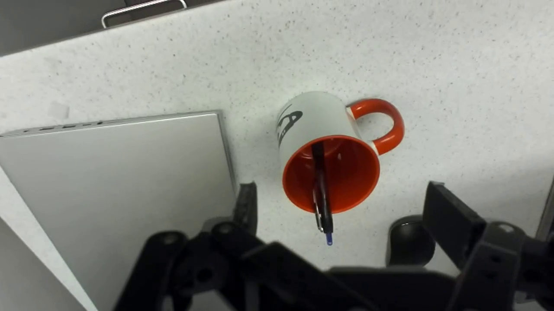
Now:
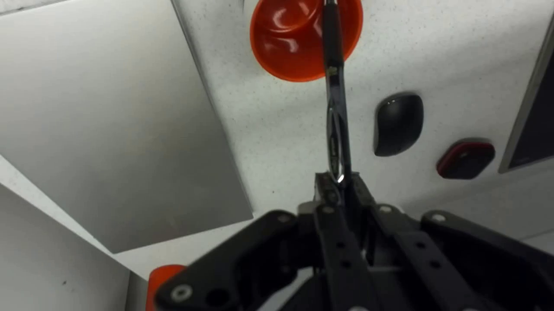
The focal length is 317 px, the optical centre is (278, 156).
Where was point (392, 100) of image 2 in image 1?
[405, 222]
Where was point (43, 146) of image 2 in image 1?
[82, 228]
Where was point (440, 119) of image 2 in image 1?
hidden
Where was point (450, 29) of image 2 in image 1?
[461, 167]
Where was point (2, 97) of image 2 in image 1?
[62, 185]
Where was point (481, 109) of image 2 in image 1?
hidden
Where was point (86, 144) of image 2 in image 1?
[119, 230]
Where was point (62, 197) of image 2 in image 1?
[85, 274]
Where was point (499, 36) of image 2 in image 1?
[508, 177]
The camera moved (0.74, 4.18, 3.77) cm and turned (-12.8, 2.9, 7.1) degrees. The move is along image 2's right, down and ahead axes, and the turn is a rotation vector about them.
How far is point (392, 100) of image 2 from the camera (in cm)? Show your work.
Same point in image 1: (405, 222)
Lens distortion: small
Without the rotation = (405, 222) rotated by (12.8, -2.9, -7.1) degrees = (388, 135)
Shift in y = 135 - 100 = 35 px
Pixels from centre = 135 - 156 = -21 px
Depth = (focal length · move down - pixels from centre · move ahead) / shift = (317 · 4.18 - (-21) · 3.77) / 35 = (1325.06 - (-79.17)) / 35 = 1404.23 / 35 = 40.1 cm
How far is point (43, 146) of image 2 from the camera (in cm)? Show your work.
Same point in image 1: (82, 228)
Lens distortion: small
Without the rotation = (82, 228) rotated by (12.8, -2.9, -7.1) degrees = (72, 182)
Shift in y = 182 - 146 = 36 px
Pixels from centre = 182 - 156 = 26 px
Depth = (focal length · move down - pixels from centre · move ahead) / shift = (317 · 4.18 - 26 · 3.77) / 36 = (1325.06 - 98.02) / 36 = 1227.04 / 36 = 34.1 cm
